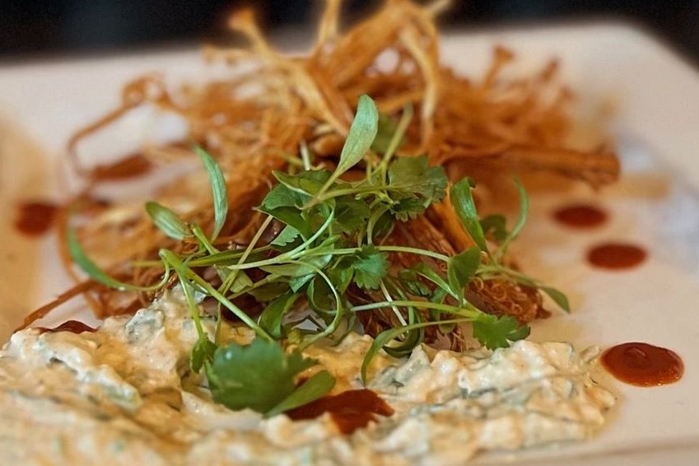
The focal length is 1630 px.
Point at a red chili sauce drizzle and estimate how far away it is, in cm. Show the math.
Position in the image: (346, 408)
Opposite edges: (287, 412), (390, 407)
Apparent size = √((390 − 287)² + (412 − 407)²) = 103 px
Actual size ≈ 2.0 cm
Depth = focal length × actual size ÷ apparent size = 1630 × 2.0 ÷ 103 = 31.7 cm
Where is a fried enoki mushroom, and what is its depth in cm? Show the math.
Position in the image: (318, 124)
Opposite edges: (79, 182), (569, 95)
Apparent size = √((569 − 79)² + (182 − 95)²) = 498 px
Actual size ≈ 12.9 cm
Depth = focal length × actual size ÷ apparent size = 1630 × 12.9 ÷ 498 = 42.2 cm
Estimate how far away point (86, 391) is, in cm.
32.1
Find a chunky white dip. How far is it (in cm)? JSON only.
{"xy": [214, 448], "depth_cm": 30.4}
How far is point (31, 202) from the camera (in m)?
0.435
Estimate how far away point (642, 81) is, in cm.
46.8
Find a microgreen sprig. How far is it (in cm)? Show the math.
Position in the image: (330, 263)
Opposite edges: (95, 280), (524, 222)
Apparent size = √((524 − 95)² + (280 − 222)²) = 433 px
Actual size ≈ 9.3 cm
Depth = focal length × actual size ÷ apparent size = 1630 × 9.3 ÷ 433 = 35.0 cm
